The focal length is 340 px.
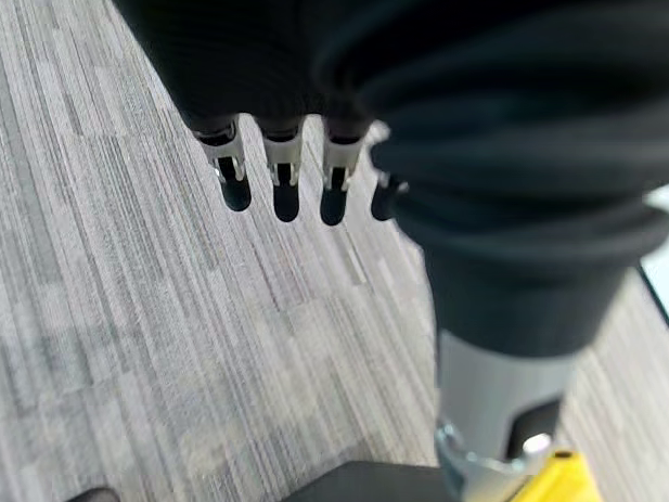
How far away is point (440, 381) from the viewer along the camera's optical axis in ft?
0.388

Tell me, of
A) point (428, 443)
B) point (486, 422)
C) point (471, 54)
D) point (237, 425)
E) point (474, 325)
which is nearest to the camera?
point (471, 54)

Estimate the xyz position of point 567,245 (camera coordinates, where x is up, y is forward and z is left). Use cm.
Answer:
(0.1, 7.1, -4.9)

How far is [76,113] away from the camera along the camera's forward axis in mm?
598

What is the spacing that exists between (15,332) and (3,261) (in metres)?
0.100

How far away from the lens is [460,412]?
11.5cm

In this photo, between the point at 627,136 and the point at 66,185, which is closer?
the point at 627,136

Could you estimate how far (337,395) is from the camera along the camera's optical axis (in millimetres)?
660

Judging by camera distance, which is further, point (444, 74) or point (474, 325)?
point (474, 325)

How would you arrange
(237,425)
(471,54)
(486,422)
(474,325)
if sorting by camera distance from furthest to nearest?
1. (237,425)
2. (486,422)
3. (474,325)
4. (471,54)

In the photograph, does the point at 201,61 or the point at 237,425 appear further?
the point at 237,425

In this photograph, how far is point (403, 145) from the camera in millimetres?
65

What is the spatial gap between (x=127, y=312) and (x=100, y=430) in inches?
6.42

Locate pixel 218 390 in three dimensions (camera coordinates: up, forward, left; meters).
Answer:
(-0.228, 0.542, 0.189)

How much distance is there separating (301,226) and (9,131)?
506mm

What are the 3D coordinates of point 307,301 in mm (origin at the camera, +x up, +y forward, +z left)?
(-108, 705, 57)

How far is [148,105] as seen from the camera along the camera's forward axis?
68.1cm

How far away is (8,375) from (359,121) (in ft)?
1.801

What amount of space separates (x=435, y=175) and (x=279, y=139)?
100 mm

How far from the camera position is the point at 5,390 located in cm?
40.7

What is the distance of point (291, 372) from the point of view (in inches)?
24.59

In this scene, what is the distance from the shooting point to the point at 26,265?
0.472 meters

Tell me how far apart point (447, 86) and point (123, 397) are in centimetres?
57.1
